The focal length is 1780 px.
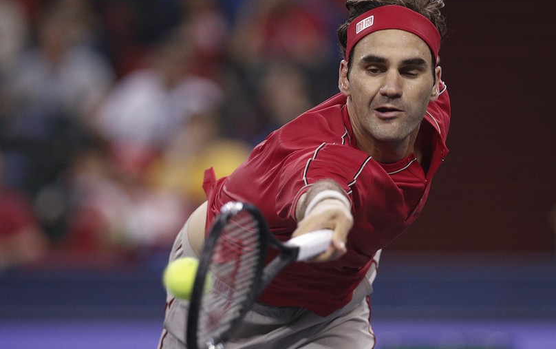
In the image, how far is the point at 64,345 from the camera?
13.6 metres

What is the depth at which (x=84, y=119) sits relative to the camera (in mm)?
17783

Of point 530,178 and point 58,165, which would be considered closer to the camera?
point 58,165

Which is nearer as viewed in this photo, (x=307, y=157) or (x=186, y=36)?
(x=307, y=157)

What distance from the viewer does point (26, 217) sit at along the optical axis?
15.9 meters

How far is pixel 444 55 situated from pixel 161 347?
43.9 ft

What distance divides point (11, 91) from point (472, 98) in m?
5.95

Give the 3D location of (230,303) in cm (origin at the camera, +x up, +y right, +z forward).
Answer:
(-41, -15, 562)

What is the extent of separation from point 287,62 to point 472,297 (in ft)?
14.8

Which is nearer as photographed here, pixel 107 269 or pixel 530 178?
pixel 107 269

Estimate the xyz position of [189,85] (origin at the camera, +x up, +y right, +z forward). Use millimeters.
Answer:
(879, -876, 17597)

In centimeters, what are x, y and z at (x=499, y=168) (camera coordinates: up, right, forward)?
(7, 261, 2095)

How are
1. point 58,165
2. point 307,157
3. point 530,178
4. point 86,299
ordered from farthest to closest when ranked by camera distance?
point 530,178 → point 58,165 → point 86,299 → point 307,157

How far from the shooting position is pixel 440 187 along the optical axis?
20.9 meters

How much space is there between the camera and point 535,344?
1376 centimetres

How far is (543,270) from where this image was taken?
1461cm

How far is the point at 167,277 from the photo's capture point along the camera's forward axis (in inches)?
221

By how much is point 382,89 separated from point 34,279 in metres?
7.84

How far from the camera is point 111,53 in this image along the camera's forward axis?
19.1 metres

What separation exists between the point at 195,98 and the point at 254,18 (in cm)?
149

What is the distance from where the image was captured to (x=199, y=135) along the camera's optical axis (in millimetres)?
16126

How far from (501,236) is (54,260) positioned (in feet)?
24.3

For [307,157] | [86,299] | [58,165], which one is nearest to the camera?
[307,157]
